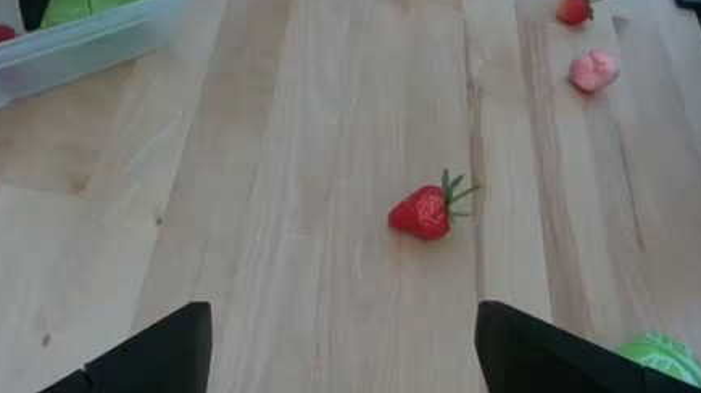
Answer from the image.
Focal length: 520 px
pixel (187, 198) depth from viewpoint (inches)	12
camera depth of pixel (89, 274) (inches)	10
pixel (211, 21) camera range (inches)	15
